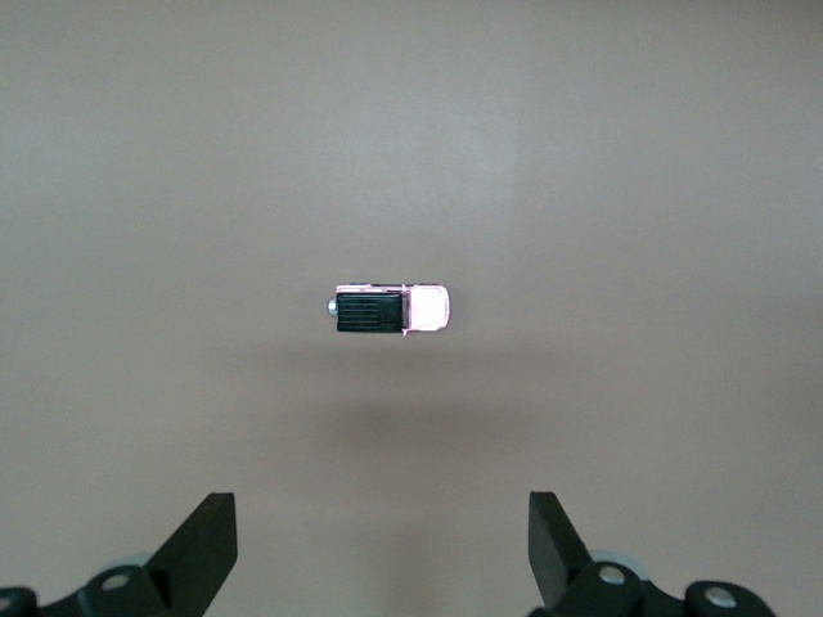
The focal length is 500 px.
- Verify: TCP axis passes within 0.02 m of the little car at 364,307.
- no
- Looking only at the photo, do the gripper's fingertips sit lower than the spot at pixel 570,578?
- no
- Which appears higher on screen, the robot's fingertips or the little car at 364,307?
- the little car at 364,307
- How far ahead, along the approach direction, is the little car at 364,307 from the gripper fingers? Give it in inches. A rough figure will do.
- ~15 in
